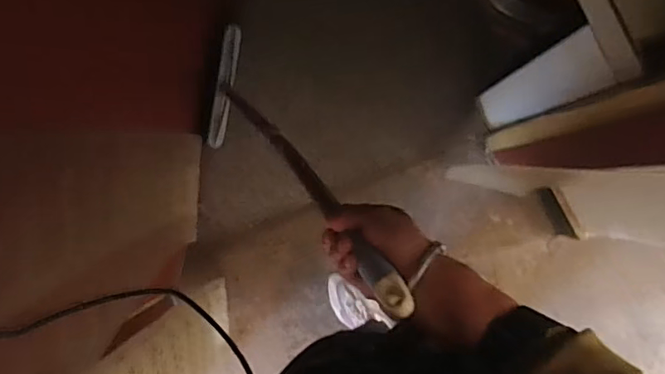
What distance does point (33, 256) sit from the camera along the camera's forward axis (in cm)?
52.8

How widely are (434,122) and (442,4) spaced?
0.263 metres

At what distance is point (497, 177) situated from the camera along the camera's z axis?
4.230ft

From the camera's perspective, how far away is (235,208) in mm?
1335

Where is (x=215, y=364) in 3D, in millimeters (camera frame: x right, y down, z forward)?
(-271, 407, 1170)

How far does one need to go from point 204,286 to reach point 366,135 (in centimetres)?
53.4

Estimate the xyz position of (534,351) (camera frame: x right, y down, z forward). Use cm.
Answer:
(13.4, 11.1, 37.5)

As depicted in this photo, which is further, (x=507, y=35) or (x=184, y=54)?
(x=507, y=35)

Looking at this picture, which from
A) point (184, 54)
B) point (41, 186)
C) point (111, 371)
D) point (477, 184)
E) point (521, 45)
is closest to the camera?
point (41, 186)

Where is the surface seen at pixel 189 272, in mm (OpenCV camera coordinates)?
(-375, 223, 1328)

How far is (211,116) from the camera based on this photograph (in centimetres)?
111.8

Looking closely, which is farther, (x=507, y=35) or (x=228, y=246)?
(x=228, y=246)

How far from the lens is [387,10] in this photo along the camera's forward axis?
1232 mm

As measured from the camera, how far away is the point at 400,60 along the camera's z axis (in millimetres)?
1260

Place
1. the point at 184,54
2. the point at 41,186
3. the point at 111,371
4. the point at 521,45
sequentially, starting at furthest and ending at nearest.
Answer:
the point at 521,45, the point at 184,54, the point at 111,371, the point at 41,186

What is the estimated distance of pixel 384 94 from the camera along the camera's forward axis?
50.16 inches

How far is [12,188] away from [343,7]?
2.970 ft

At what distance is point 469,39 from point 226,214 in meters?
0.706

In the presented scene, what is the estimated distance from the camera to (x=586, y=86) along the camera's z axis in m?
0.764

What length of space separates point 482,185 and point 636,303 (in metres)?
0.430

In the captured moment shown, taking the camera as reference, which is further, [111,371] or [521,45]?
[521,45]

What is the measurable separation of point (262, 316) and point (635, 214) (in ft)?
2.703

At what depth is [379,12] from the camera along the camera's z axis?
4.041 ft
